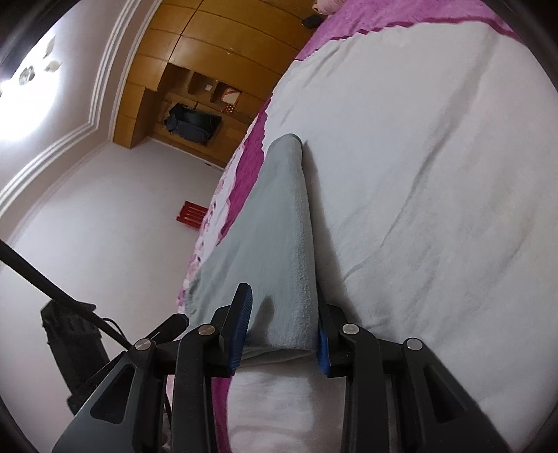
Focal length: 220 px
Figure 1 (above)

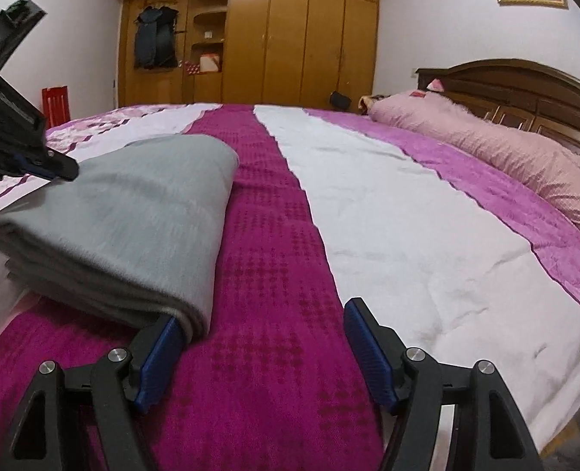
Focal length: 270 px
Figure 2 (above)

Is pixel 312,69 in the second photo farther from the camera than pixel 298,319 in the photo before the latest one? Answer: yes
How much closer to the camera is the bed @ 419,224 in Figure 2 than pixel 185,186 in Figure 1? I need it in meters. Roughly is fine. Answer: 2.49 metres
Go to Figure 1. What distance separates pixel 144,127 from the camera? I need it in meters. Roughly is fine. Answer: 2.62 metres
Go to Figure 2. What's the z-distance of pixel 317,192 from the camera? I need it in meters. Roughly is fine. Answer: 0.31 metres
